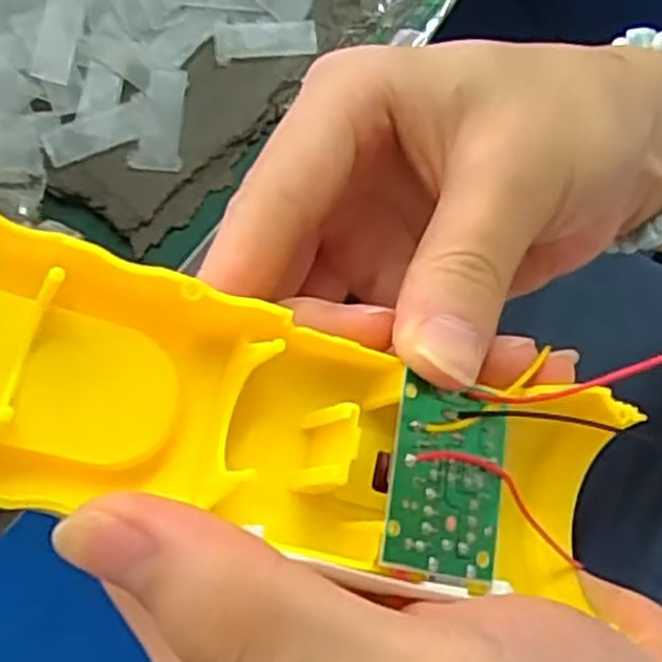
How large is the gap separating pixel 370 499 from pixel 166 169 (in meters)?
0.24

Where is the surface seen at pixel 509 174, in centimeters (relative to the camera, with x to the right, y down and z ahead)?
(3.9, -3.4, 17.0)

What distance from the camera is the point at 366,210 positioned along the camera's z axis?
205 millimetres

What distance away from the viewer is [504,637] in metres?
0.12

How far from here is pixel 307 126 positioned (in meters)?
0.17

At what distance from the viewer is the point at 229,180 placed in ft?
1.20

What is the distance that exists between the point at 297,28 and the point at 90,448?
29.5cm

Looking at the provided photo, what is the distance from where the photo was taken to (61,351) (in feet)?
0.46

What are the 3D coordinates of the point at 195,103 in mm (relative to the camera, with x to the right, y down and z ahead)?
(-60, -105, 371)

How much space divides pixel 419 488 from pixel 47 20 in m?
0.31

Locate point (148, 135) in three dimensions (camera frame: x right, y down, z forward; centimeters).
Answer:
(-7.9, -8.8, 36.6)

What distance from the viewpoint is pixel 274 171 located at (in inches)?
6.62

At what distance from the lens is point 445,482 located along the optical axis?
5.96 inches

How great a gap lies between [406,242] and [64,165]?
20.7 centimetres

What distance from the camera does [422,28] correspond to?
13.47 inches

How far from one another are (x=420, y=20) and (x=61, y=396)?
265mm

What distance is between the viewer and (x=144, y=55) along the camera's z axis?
0.37 meters
